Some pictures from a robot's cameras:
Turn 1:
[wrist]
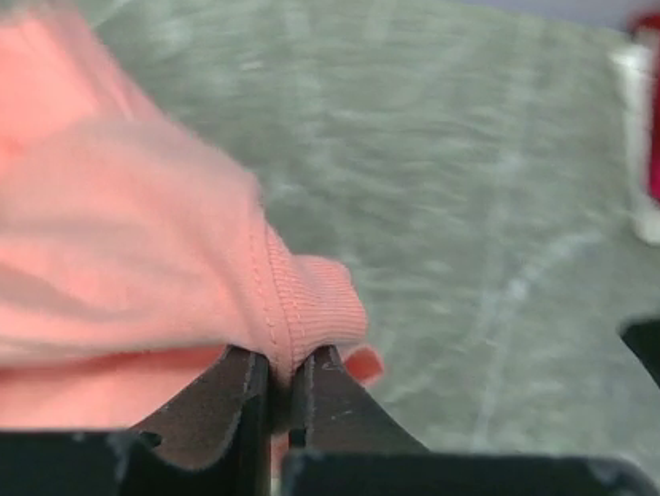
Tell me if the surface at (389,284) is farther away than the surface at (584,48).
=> No.
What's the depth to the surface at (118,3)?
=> 485 millimetres.
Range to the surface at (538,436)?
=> 511 millimetres.
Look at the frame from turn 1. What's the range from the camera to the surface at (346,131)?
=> 520 millimetres.
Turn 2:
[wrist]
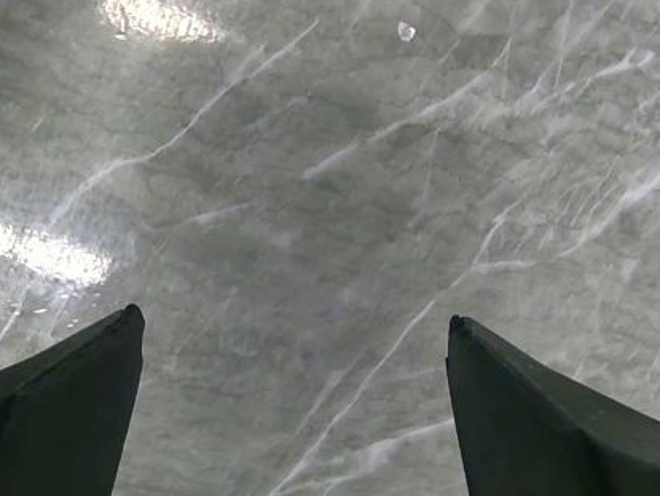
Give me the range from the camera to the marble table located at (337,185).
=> 245 millimetres.
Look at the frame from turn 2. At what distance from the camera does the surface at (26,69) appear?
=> 210 millimetres.
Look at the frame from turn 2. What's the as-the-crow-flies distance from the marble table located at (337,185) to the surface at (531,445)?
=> 165 millimetres.
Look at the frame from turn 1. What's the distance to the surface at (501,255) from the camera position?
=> 538 millimetres.
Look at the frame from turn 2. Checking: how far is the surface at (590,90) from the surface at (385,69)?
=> 89 millimetres.
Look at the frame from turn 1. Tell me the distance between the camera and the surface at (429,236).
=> 521 millimetres.
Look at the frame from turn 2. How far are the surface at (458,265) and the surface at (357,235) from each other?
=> 47 millimetres.
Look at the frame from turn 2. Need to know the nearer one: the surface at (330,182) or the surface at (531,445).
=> The surface at (531,445).
